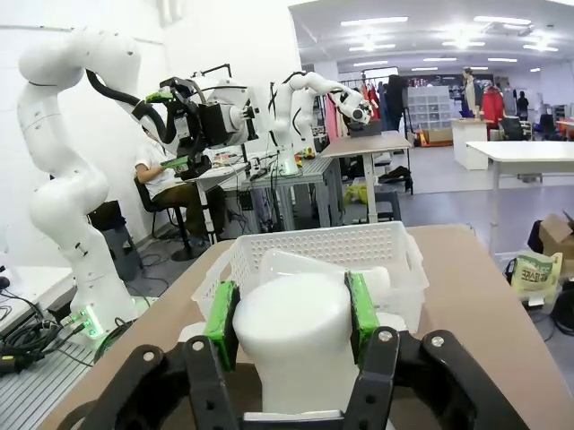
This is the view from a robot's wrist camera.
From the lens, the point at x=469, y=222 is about 9 feet away.
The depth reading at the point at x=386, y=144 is 7 feet.
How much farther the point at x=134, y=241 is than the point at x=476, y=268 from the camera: 10 feet.
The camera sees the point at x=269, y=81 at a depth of 12 feet.
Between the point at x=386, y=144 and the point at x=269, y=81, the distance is 7 feet.
